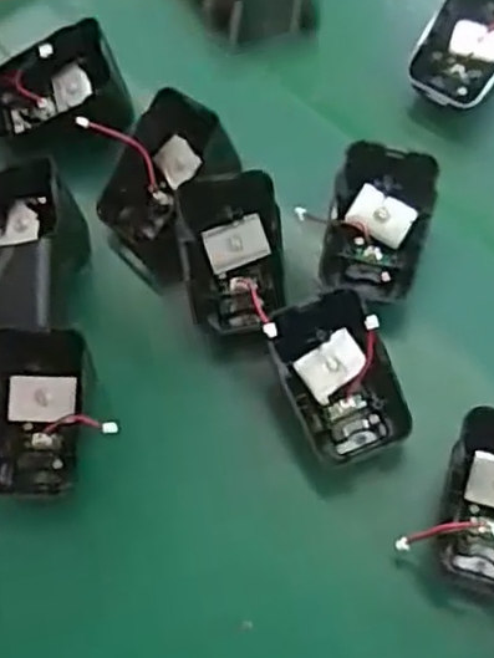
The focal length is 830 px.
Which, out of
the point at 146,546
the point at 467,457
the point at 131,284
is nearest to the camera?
the point at 467,457

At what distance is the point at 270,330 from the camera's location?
0.334 meters

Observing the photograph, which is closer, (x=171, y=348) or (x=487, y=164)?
(x=171, y=348)

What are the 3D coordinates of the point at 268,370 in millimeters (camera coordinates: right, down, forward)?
(10, 19, 371)

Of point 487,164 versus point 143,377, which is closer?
point 143,377

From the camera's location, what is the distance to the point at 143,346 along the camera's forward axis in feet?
1.247

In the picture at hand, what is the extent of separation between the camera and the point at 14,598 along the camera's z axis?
13.63 inches

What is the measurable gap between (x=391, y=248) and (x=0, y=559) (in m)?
0.214

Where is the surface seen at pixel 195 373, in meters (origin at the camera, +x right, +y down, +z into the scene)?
(-0.022, 0.020, 0.374)

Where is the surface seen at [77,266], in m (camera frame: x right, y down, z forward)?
(-0.078, -0.028, 0.399)

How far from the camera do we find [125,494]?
0.360 m

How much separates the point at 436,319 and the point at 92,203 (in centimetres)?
17.1

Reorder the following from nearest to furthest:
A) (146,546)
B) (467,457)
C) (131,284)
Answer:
(467,457) < (146,546) < (131,284)

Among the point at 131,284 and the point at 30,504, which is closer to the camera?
the point at 30,504

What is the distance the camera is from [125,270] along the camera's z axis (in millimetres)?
400

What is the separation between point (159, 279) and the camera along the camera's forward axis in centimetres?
39.4

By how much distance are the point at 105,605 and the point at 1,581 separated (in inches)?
1.68

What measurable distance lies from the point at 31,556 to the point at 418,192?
0.229 metres

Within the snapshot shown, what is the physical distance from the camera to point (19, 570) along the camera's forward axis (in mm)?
349

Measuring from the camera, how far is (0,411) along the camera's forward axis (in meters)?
0.359

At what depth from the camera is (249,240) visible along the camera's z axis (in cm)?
38.1

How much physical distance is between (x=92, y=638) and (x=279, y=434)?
0.374ft

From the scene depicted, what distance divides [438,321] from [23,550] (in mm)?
211
